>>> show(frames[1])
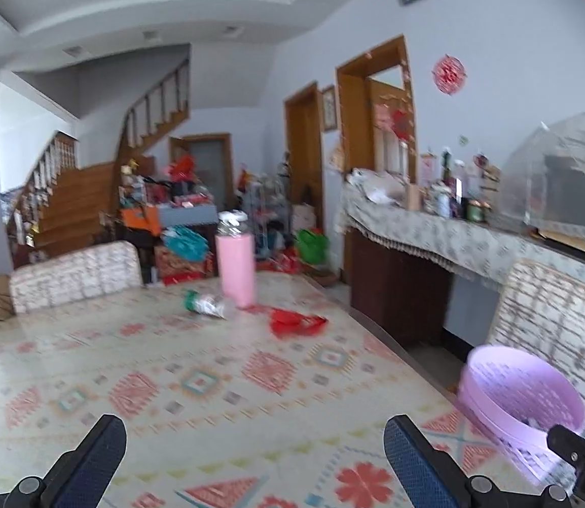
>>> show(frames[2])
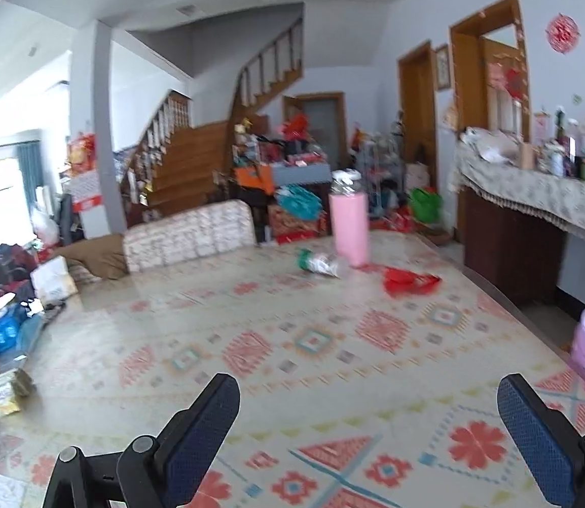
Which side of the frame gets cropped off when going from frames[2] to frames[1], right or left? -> left
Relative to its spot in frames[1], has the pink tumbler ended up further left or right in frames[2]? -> right
